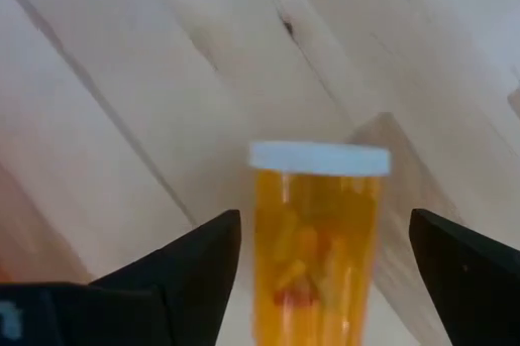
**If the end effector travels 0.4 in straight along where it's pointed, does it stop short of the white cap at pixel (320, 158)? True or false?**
True.

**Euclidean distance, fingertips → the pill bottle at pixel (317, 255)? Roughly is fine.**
Around 2 cm, I'd say.

